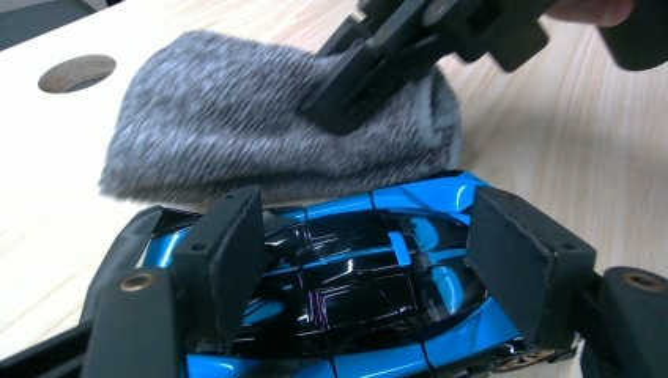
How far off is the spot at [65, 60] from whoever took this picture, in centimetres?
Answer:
24.9cm
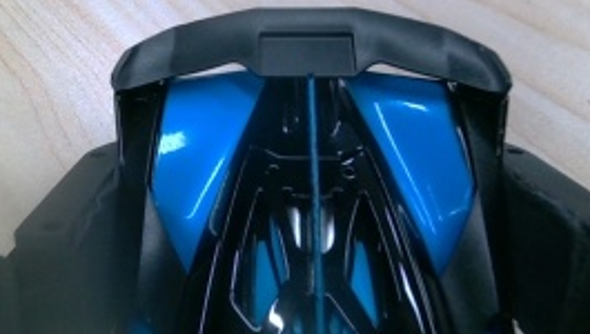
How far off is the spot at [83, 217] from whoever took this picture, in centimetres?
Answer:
6.5cm
